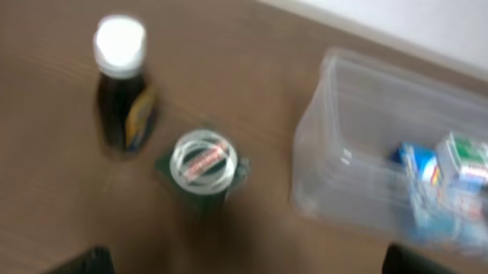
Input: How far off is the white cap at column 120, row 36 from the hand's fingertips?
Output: 16.8 cm.
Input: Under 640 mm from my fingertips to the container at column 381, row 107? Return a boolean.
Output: True
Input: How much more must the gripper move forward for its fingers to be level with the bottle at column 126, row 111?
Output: Roughly 14.3 cm.
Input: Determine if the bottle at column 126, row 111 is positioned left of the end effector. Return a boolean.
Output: True
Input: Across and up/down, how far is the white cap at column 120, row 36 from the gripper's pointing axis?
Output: Left: 8.0 cm; up: 6.2 cm.
